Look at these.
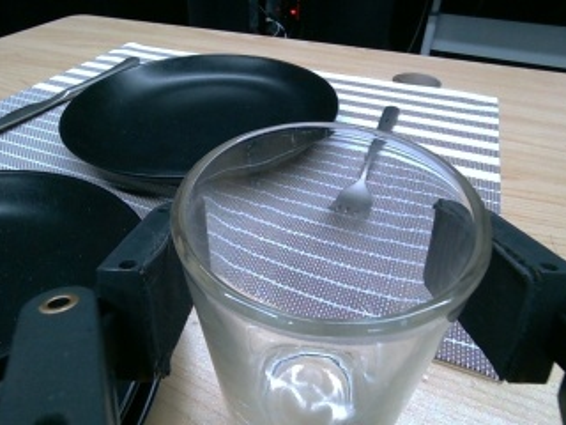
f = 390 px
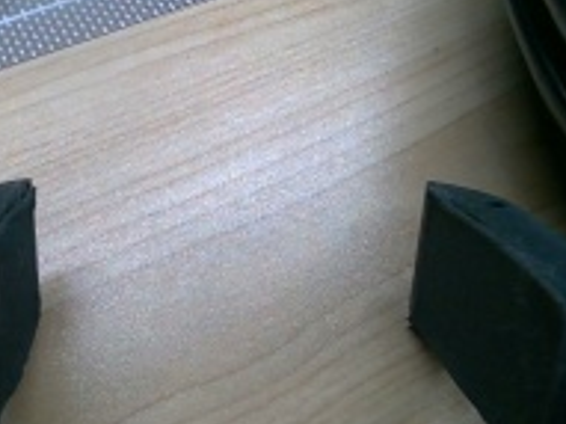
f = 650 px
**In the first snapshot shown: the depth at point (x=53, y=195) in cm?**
20.8

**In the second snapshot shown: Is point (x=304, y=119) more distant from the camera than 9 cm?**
Yes

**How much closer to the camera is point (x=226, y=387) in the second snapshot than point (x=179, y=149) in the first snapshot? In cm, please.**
18.2

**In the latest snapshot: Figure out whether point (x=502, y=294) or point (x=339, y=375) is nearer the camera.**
point (x=502, y=294)

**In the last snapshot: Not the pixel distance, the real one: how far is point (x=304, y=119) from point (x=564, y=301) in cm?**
6.8

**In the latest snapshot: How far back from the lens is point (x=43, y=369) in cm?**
9.6

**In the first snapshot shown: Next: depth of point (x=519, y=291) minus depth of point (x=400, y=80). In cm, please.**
-33.1

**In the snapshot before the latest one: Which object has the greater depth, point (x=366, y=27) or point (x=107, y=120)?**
point (x=366, y=27)

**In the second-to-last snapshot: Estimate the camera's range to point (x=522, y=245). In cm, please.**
7.6

